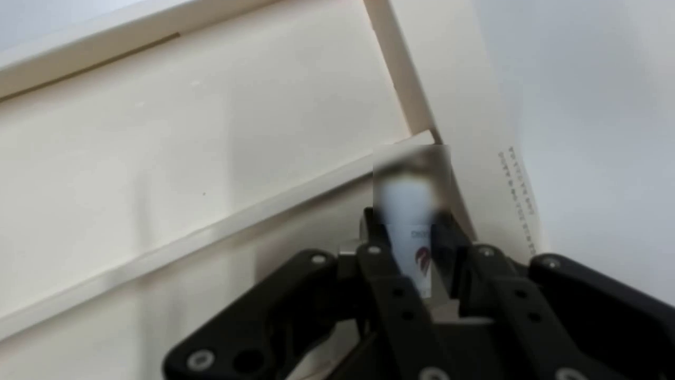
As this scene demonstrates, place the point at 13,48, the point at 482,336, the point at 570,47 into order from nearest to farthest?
the point at 482,336 → the point at 13,48 → the point at 570,47

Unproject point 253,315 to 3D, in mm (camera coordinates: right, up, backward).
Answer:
(-21, -30, -95)

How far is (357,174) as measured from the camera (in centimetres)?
18.2

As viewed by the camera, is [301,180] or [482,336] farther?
[301,180]

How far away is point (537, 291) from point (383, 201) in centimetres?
6.9

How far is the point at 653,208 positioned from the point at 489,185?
0.129 m

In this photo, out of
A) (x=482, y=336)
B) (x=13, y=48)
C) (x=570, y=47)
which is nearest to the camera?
(x=482, y=336)

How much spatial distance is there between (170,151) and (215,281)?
0.062m

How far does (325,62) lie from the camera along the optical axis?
17.8 centimetres

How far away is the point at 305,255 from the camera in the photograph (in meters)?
0.121

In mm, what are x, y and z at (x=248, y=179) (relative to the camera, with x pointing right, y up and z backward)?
(-41, 6, -176)

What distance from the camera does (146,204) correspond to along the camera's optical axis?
16.8cm

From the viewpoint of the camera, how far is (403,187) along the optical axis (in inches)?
6.07

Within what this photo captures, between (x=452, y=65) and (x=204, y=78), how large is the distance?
0.108m

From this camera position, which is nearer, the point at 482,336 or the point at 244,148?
the point at 482,336

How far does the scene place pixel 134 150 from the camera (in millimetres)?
165

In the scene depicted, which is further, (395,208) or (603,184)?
(603,184)

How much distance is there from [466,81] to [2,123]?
19.1 cm

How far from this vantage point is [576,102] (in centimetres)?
21.0

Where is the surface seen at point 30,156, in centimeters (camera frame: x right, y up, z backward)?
(-12.5, 1.4, -15.7)

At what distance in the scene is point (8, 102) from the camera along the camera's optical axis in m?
0.156

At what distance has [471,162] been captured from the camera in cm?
17.3

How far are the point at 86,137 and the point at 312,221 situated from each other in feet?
0.335
